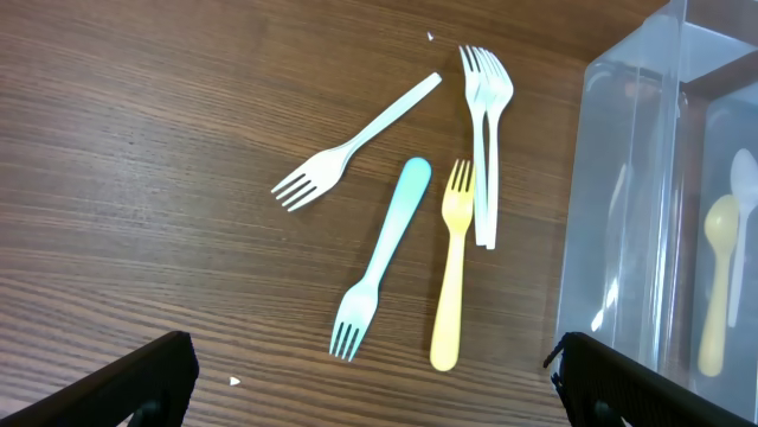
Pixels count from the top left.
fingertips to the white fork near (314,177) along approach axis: 0.196 metres
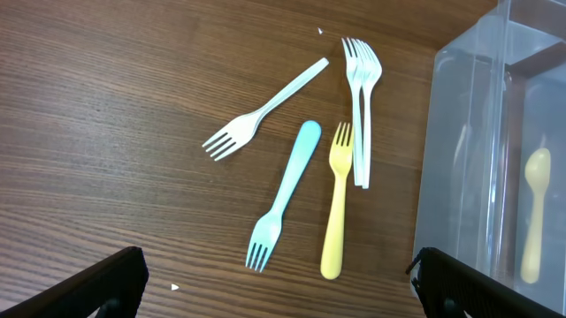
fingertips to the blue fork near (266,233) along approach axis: 0.148 metres
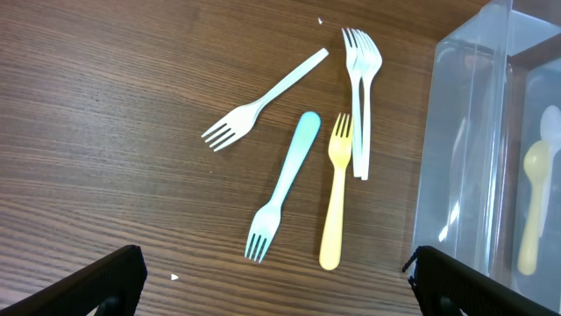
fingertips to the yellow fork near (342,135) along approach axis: 0.214 metres
